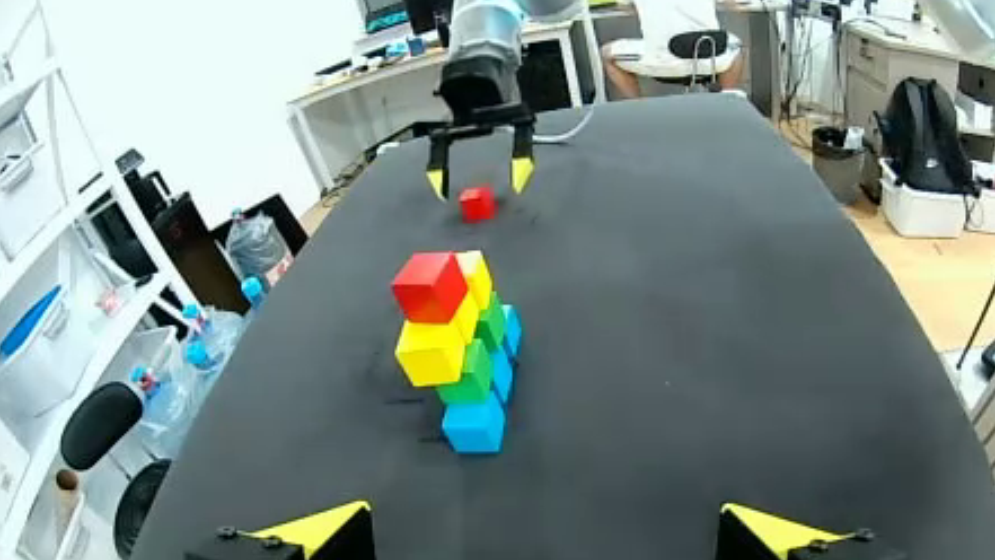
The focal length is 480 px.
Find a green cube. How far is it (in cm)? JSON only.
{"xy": [472, 389], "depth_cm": 29.1}
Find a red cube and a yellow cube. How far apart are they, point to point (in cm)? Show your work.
Red cube: pixel (427, 287), depth ~ 25.5 cm
Yellow cube: pixel (427, 348), depth ~ 26.2 cm
Gap in the image plane ~ 3.4 cm
Depth gap = 26.2 - 25.5 = 0.7 cm
Total distance = sqrt(gap in the image plane**2 + depth gap**2) = sqrt(3.4**2 + 0.7**2) = 3.5 cm
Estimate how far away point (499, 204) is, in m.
0.562
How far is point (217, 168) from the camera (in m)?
2.011
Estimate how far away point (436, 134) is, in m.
0.546
